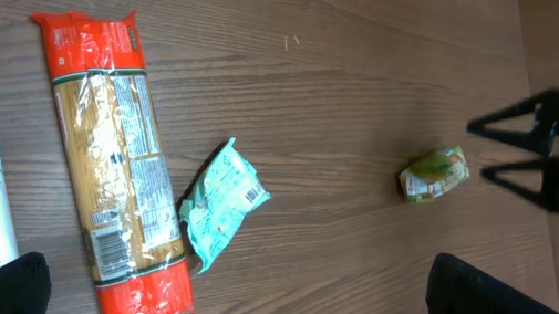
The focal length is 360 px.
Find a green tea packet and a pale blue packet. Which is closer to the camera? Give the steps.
Green tea packet: pixel (436, 173), depth ≈ 52.7 cm
Pale blue packet: pixel (227, 195), depth ≈ 37.3 cm
Depths: 37.3 < 52.7
Closer: pale blue packet
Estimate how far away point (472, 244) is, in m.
0.620
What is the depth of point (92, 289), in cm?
32.4
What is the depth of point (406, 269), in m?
0.531
